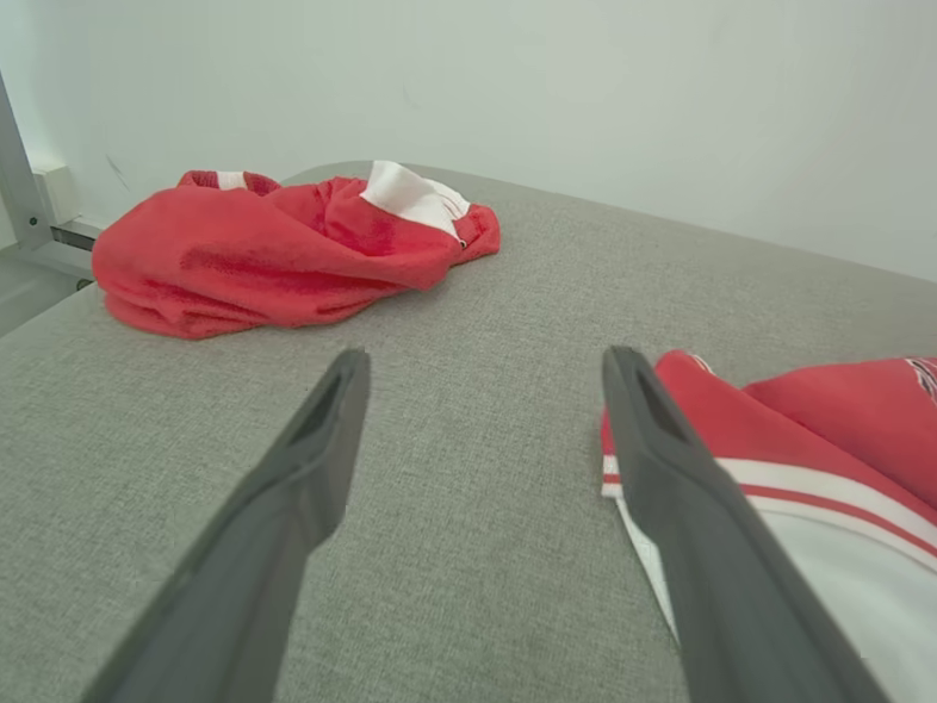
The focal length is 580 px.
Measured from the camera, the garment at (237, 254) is 272 mm away.
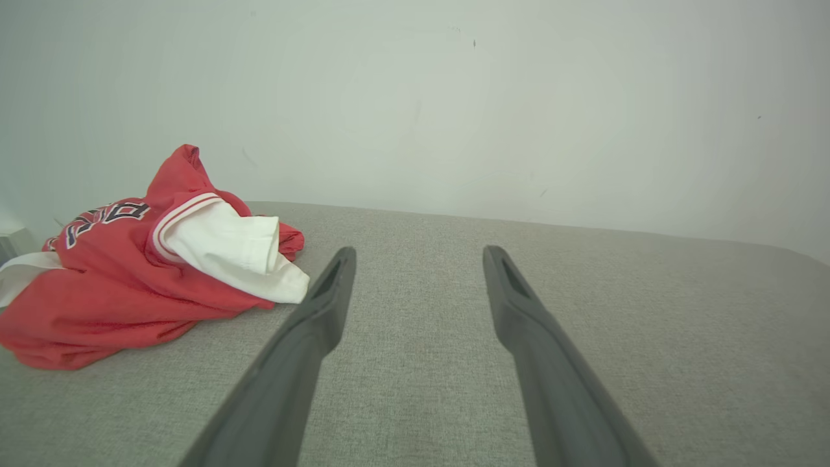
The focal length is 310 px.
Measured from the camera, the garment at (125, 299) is 213 mm away.
